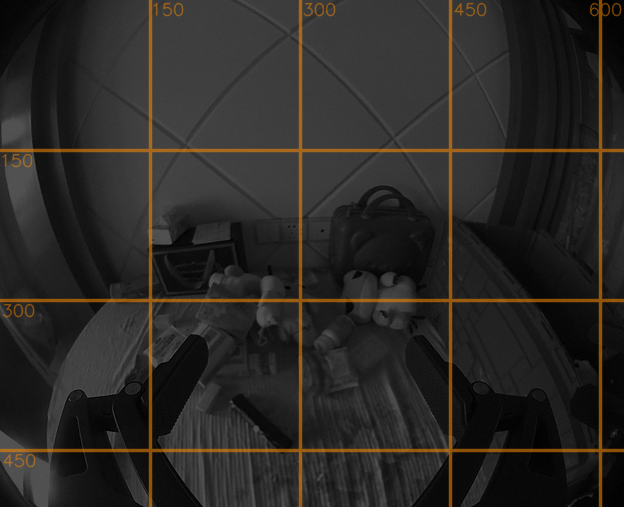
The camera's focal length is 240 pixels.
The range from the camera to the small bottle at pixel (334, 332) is 0.541 m.
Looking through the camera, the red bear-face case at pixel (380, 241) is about 0.609 m away.
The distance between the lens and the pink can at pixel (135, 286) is 0.646 m.
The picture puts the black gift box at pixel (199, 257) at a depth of 0.626 m.
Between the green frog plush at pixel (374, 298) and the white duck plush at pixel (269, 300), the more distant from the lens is the green frog plush.
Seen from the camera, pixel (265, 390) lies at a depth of 0.464 m.
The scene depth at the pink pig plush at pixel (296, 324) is 0.523 m.
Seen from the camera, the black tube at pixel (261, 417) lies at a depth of 0.391 m.
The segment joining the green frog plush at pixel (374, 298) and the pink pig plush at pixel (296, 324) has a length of 0.211 m.
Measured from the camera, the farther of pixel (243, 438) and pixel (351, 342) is pixel (351, 342).
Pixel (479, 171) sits 0.668 m from the camera.
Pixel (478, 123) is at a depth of 0.562 m.
